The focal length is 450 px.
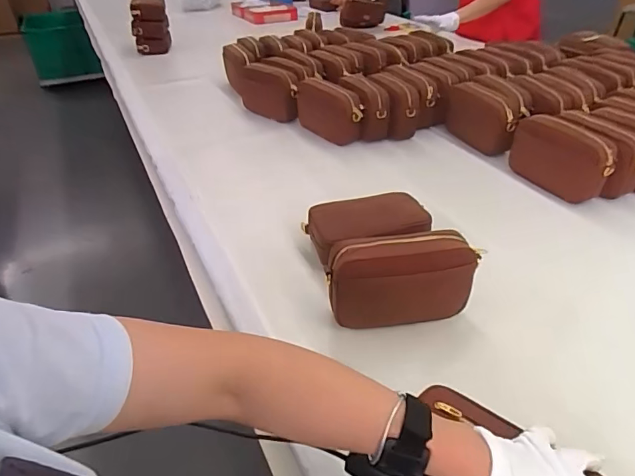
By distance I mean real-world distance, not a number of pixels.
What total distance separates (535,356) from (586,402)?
0.260 ft

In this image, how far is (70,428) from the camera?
255 millimetres

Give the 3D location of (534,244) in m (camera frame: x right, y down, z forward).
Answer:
(0.380, 0.012, 0.792)

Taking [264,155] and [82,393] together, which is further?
[264,155]

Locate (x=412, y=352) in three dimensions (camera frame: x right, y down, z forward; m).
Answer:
(0.129, 0.155, 0.614)

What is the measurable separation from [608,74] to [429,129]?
454 millimetres

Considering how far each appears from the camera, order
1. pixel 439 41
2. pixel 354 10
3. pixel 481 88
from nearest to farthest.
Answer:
pixel 481 88, pixel 439 41, pixel 354 10

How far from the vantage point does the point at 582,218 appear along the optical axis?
84.4 cm

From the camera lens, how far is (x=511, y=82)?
1.067 m

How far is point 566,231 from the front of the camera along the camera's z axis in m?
0.817

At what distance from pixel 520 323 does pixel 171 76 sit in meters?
1.380

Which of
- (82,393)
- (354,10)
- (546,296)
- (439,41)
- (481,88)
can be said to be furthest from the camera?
(354,10)

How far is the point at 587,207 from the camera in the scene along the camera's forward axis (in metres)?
0.863

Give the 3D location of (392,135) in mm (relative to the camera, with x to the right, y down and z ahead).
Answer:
(186, -255, 1124)

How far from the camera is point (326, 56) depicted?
1.306 m

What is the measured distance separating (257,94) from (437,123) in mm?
479

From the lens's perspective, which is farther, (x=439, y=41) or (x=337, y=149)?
(x=439, y=41)

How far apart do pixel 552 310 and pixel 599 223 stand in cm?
24.9

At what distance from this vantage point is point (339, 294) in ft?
1.947

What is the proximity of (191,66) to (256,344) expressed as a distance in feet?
4.766

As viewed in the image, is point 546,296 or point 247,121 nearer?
point 546,296

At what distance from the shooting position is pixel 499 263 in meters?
0.749

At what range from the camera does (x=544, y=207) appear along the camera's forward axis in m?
0.864
